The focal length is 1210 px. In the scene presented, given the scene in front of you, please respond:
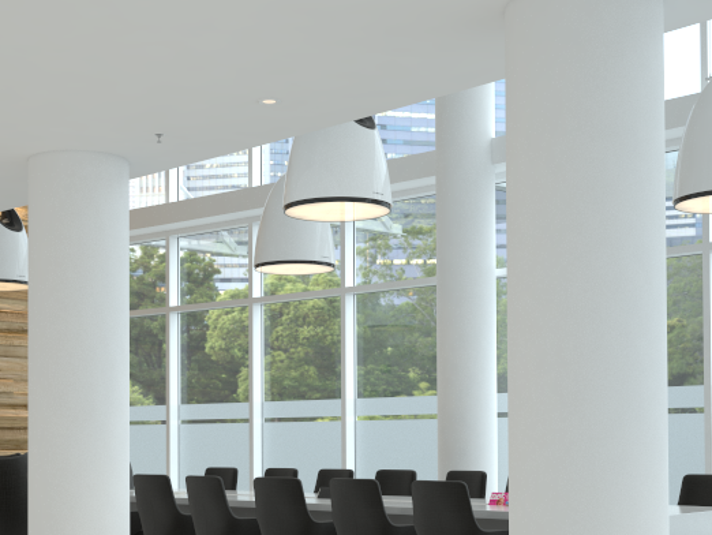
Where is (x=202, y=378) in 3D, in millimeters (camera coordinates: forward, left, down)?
(16932, 2163, 1560)

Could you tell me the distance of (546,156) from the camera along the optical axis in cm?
507

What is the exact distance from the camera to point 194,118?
7048 millimetres

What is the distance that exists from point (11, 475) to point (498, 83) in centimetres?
705

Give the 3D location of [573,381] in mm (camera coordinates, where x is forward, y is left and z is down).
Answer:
(4894, -871, 459)

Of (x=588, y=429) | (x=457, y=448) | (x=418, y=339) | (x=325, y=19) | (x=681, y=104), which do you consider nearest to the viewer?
(x=588, y=429)

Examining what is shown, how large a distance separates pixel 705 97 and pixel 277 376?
7.87 meters

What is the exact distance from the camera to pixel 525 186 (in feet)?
16.9

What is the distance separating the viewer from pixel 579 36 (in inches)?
200

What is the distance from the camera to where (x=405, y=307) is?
48.9ft

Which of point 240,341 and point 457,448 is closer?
point 457,448

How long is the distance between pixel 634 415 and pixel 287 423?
37.1ft

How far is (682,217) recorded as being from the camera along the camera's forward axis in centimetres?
1270

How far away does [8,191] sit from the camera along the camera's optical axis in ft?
29.3

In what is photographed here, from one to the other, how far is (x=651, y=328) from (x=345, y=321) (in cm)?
1039

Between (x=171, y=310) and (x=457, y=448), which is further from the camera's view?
(x=171, y=310)

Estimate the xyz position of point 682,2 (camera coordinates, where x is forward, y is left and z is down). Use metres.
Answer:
(5.42, -1.38, -1.11)

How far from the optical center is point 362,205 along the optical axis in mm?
9597

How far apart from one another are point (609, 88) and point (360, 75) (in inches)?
64.7

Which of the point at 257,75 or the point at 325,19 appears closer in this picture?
the point at 325,19

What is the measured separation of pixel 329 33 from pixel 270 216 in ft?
23.4

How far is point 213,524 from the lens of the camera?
976cm

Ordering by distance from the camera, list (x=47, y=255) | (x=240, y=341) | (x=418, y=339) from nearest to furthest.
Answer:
(x=47, y=255), (x=418, y=339), (x=240, y=341)
